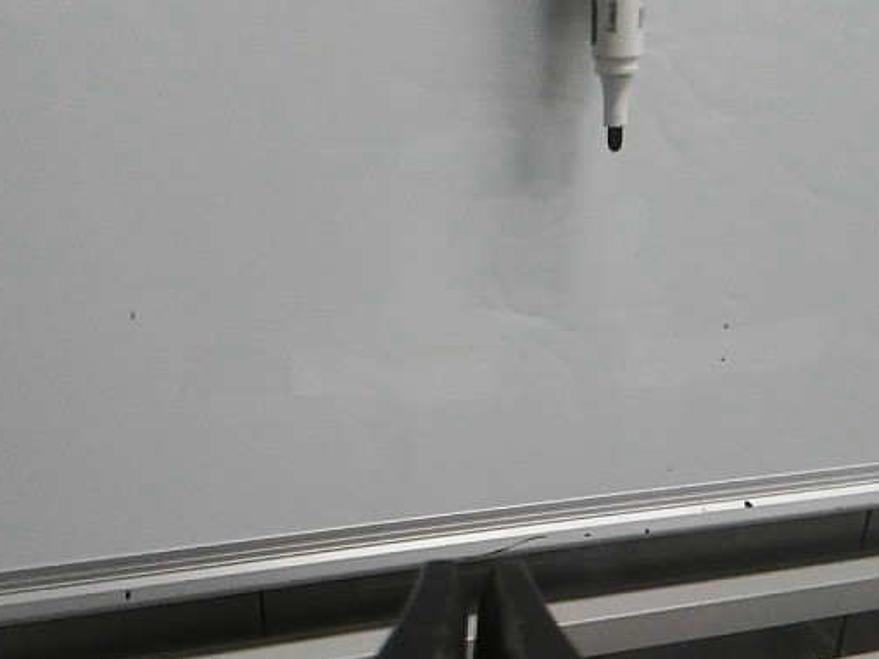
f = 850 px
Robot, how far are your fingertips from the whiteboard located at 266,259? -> 176 mm
